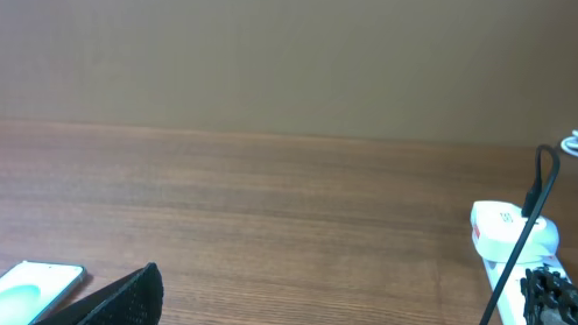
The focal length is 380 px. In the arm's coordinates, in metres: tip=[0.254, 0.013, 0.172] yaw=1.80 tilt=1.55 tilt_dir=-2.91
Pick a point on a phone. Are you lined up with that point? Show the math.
Phone: at (36, 284)
Where the gripper would land if lowered vertically: below the image
Gap right in the image ≈ -0.261 m
Gap up in the image ≈ 0.169 m
Image right, in the arm's axes = (cos(yaw), sin(yaw)) = (cos(1.80), sin(1.80)) = (-0.227, 0.974)
Image up, in the arm's axes = (-sin(yaw), cos(yaw)) = (-0.974, -0.227)
Move = gap right × image right + gap up × image up = -0.261 × (-0.227, 0.974) + 0.169 × (-0.974, -0.227) = (-0.105, -0.293) m
New position = tip + move = (0.254, 0.013) + (-0.105, -0.293) = (0.149, -0.280) m
Distance to move = √((-0.105)² + (-0.293)²) = 0.311 m
Lined up (within 0.02 m)? 0.311 ≥ 0.02, so no
